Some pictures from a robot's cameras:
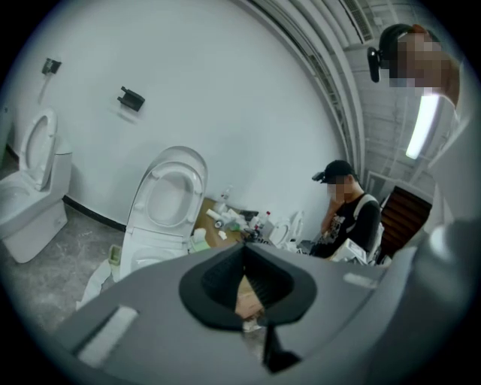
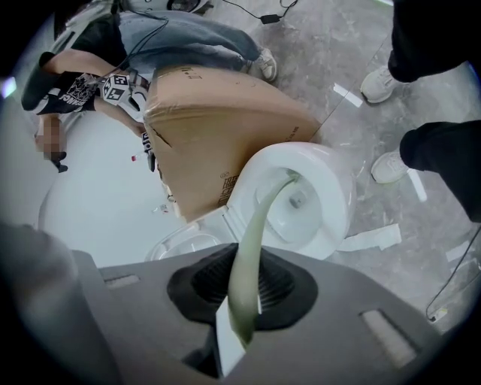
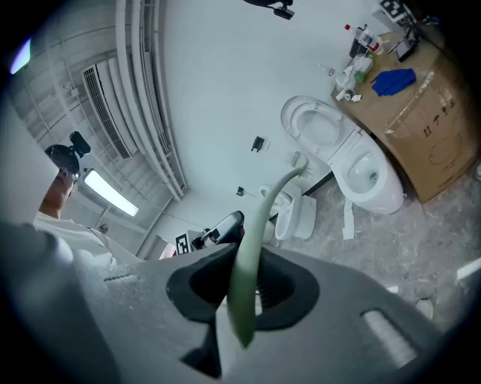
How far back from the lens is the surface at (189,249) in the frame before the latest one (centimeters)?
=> 50.8 cm.
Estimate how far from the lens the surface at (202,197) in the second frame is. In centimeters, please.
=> 47.5 cm.
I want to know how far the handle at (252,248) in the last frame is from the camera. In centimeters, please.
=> 9.4 cm.
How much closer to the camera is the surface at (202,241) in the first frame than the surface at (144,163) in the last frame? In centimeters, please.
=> 149.2 cm.
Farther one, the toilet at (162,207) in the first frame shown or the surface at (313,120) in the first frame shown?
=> The surface at (313,120) in the first frame shown.
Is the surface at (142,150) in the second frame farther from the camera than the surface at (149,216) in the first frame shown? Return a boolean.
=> True
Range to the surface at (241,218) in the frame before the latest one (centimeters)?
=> 50.4 cm.
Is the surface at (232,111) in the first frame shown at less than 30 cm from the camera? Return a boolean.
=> False
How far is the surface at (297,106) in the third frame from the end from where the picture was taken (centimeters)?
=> 108.3 cm.
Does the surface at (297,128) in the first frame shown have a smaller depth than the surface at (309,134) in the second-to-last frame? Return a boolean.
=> False
